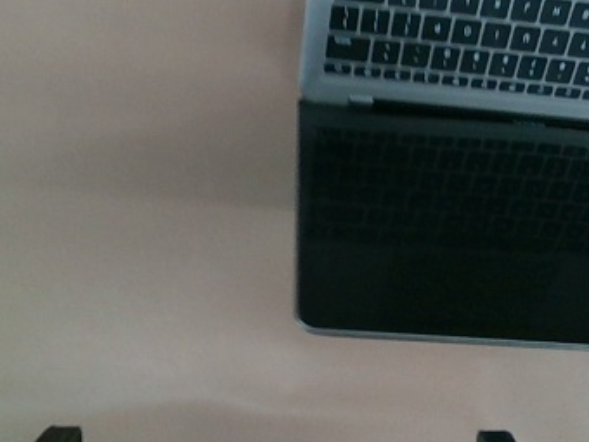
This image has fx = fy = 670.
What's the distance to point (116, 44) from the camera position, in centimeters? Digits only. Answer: 40.9
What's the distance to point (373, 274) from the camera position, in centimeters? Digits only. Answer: 30.4
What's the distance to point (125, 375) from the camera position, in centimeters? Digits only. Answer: 55.4
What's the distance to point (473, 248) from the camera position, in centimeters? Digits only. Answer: 32.7
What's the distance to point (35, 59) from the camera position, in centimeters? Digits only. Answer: 41.4
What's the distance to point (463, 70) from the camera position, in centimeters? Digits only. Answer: 41.6
